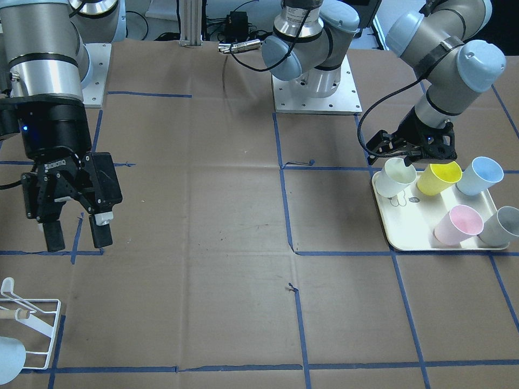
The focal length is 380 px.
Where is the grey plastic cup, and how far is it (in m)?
(507, 222), 0.881 m
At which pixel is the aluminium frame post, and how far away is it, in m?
(190, 11), 1.090 m
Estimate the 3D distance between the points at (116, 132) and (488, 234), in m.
0.951
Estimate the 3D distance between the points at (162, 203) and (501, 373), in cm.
79.9
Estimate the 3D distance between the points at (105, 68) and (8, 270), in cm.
63.4
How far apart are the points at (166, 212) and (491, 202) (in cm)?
81.5
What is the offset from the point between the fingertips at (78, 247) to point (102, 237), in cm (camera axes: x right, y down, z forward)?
4.0, -1.6, -3.8
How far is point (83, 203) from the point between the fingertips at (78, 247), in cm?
6.5
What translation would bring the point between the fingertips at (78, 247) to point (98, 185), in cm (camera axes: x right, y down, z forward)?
4.0, -7.3, -5.1
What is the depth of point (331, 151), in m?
1.021
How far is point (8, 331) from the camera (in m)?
0.751
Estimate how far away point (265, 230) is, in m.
0.896
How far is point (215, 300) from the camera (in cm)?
80.2
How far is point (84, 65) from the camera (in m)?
0.542
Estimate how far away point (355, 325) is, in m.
0.795
